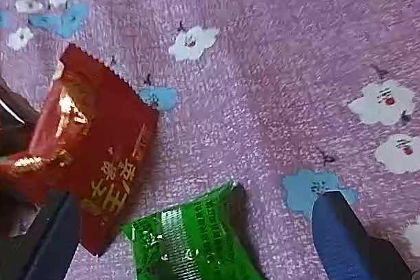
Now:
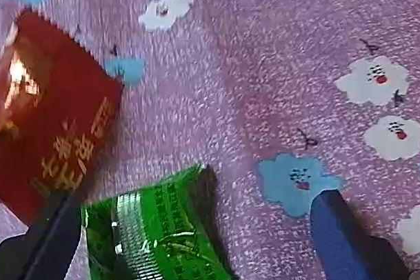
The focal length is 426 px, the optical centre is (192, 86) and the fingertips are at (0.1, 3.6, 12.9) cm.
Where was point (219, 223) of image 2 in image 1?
[250, 233]
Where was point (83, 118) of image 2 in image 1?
[125, 144]
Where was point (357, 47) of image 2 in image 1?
[368, 72]
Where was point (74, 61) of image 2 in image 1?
[115, 91]
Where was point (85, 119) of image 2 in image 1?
[128, 145]
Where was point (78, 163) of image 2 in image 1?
[123, 184]
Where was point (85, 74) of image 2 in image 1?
[124, 103]
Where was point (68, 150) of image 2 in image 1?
[114, 172]
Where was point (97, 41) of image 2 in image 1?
[132, 71]
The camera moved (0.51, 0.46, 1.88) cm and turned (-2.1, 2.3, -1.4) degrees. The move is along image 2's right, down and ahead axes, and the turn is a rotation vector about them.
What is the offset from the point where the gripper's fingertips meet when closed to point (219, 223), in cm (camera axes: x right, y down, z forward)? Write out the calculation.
Match in image 1: (250, 233)
Lens distortion: too large to triangulate
Depth by eye ≈ 12.5 cm
Right of the camera ≈ 0.8 cm
Down from the camera ≈ 4.2 cm
From the fingertips = (right, down, depth) - fingertips = (0.8, 4.2, 12.5) - (0.1, 3.6, 12.9) = (0.7, 0.6, -0.4) cm
Between the fingers? yes
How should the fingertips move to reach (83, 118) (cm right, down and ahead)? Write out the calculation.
Match in image 1: (125, 144)
Lens distortion: too large to triangulate
Depth by eye ≈ 14.6 cm
Right of the camera = (x - centre x) · depth / focal length = (83 - 192) · 14.6 / 426 = -3.7 cm
Down from the camera = (y - centre y) · depth / focal length = (118 - 86) · 14.6 / 426 = 1.1 cm
From the fingertips = (right, down, depth) - fingertips = (-3.7, 1.1, 14.6) - (0.1, 3.6, 12.9) = (-3.8, -2.5, 1.7) cm
Between the fingers? no
